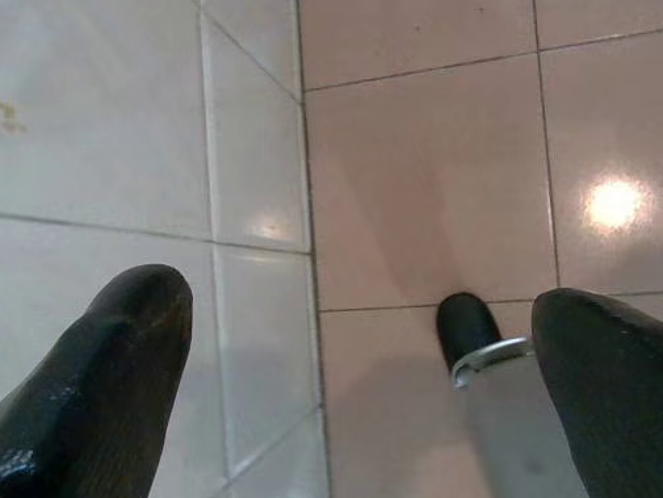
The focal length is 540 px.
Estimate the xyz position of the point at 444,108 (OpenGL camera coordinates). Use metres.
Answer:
(0.138, 0.172, -0.657)

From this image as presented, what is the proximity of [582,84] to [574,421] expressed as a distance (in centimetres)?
62.6

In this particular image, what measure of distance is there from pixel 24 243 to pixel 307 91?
51.2 cm

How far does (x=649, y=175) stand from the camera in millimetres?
596

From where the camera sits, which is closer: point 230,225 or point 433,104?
point 230,225

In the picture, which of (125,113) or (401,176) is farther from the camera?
(401,176)

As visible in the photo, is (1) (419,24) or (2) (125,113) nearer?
(2) (125,113)

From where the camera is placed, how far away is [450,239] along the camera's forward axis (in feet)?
2.124

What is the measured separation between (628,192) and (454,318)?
0.796 ft

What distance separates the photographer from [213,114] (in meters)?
0.447

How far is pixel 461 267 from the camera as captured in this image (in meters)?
0.642

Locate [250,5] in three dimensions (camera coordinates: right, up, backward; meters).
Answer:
(-0.082, 0.244, -0.541)

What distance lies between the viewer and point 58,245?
0.268m

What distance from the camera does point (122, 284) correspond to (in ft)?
0.289

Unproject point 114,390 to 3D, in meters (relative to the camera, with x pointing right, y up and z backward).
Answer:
(-0.027, -0.018, -0.067)

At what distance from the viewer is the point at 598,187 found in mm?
612

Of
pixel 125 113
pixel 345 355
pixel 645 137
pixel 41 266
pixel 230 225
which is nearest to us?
pixel 41 266

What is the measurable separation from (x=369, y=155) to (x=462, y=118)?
0.121 meters

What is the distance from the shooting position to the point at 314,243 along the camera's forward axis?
2.269 ft

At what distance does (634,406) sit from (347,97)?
0.656 metres

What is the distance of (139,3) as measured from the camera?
1.180ft

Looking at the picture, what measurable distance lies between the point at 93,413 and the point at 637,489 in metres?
0.072

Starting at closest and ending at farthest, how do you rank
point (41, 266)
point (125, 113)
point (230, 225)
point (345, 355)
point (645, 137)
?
point (41, 266), point (125, 113), point (230, 225), point (645, 137), point (345, 355)
